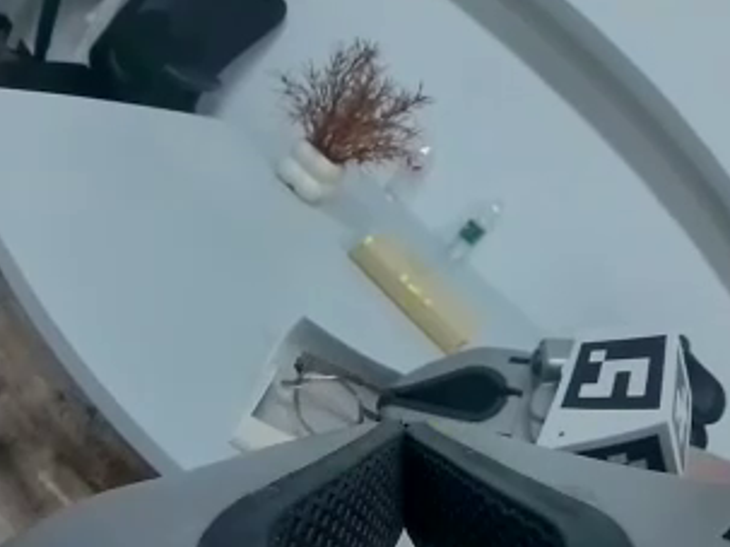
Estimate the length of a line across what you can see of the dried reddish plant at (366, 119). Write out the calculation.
True size: about 19.3 cm
Opposite edges: (333, 53), (388, 163)
Size in the image = sqrt((388 - 333)^2 + (163 - 53)^2) = 123 px
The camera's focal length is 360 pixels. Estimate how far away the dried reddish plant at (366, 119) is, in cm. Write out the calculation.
Depth = focal length * true size / size in the image = 360 * 19.3 / 123 = 56.5 cm
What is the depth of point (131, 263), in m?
0.245
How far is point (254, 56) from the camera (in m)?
1.099
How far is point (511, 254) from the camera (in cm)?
109.1
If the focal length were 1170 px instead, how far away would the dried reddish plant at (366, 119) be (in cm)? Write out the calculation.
Depth = focal length * true size / size in the image = 1170 * 19.3 / 123 = 183.6 cm
